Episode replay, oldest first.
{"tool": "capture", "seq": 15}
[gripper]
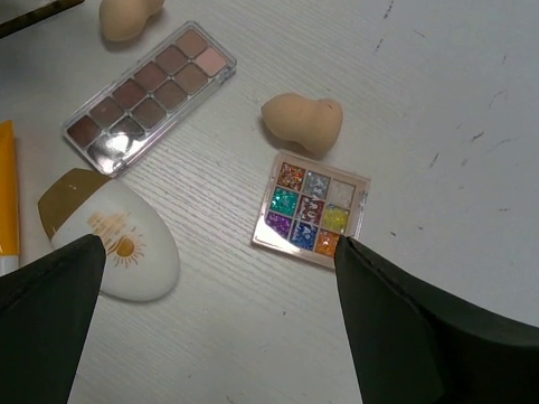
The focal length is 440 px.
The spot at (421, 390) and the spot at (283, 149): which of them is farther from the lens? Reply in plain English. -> The spot at (283, 149) is farther.
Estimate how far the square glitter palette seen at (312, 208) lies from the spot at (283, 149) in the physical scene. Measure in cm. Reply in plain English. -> Around 4.8 centimeters, point to point.
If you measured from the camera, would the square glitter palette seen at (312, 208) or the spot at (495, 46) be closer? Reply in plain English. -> The closer one is the square glitter palette seen at (312, 208).
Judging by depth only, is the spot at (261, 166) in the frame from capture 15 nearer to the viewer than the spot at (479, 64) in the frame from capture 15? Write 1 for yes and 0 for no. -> 1
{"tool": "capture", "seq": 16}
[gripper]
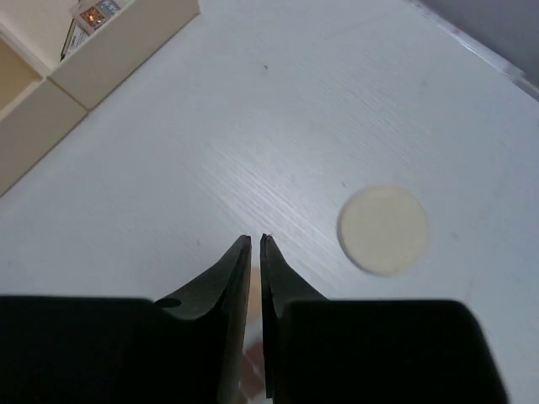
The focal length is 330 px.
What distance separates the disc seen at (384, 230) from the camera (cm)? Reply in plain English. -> The camera is 32.5 centimeters from the disc seen at (384, 230).
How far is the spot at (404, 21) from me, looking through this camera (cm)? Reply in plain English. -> I'd estimate 37.2 centimeters.
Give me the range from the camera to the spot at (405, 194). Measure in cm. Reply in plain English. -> Close to 33.5 centimeters.
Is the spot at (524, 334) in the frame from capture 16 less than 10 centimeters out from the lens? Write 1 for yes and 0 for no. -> 0
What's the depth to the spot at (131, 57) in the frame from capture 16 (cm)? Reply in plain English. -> Approximately 34.3 centimeters.
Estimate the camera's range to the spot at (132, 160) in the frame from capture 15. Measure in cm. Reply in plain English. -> Depth: 30.2 centimeters.
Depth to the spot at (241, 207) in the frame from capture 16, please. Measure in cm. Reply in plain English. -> It's about 33.8 centimeters away.
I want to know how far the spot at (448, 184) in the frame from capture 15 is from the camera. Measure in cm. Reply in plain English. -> 34.1 centimeters.
